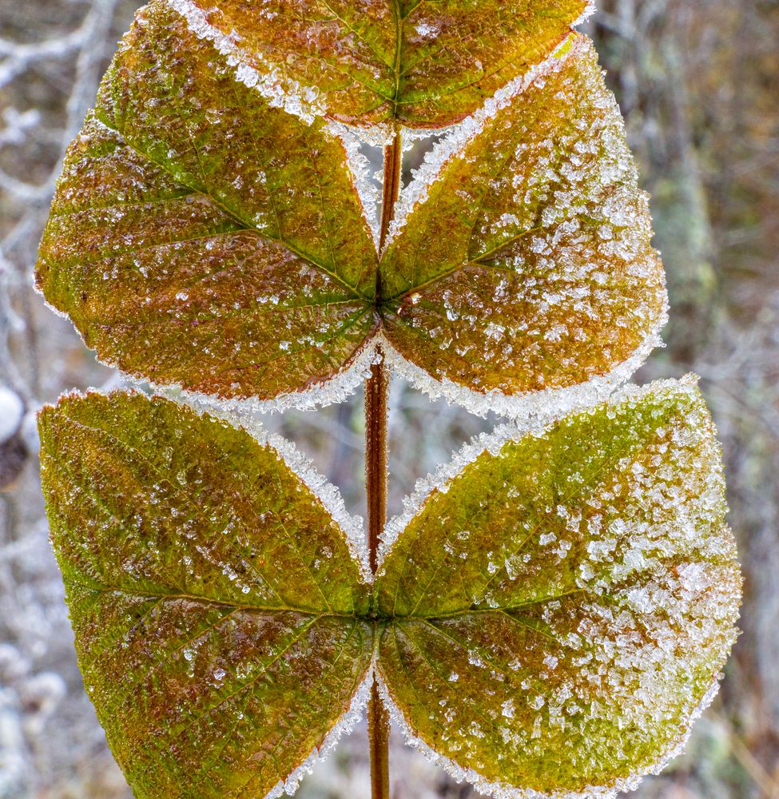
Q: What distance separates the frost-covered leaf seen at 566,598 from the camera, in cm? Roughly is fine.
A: 11 centimetres
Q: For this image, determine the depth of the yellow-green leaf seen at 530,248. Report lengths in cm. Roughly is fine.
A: 11 centimetres
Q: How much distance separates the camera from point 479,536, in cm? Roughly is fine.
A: 11 centimetres
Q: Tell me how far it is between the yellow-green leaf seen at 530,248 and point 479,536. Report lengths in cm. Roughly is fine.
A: 3 centimetres
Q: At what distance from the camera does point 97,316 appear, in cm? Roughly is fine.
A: 11 centimetres
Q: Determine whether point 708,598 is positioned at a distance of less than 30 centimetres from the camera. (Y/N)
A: Y
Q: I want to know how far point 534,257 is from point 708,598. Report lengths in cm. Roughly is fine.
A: 4 centimetres
